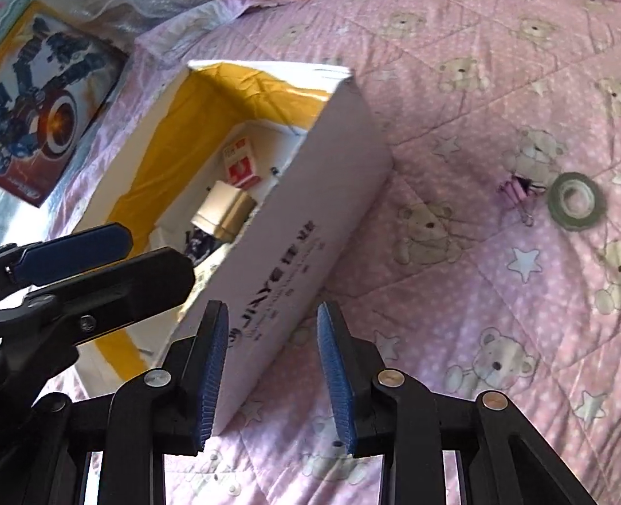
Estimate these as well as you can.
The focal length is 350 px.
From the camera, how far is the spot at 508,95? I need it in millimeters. It's 286 mm away.
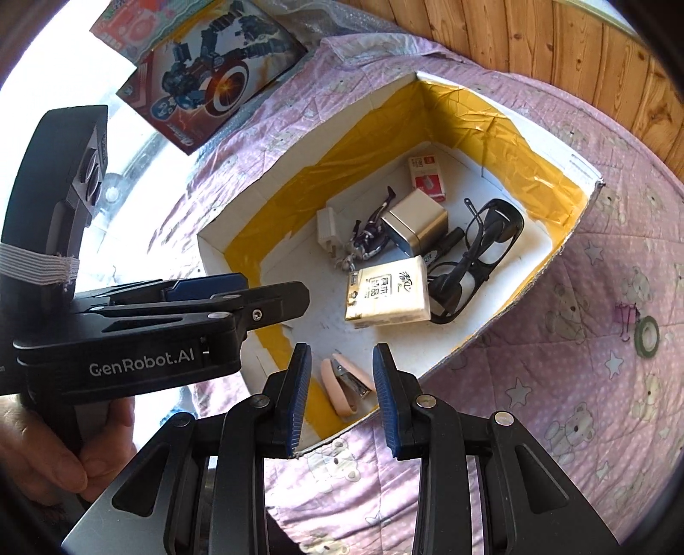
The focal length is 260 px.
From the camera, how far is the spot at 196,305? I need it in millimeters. It's 88 mm away.
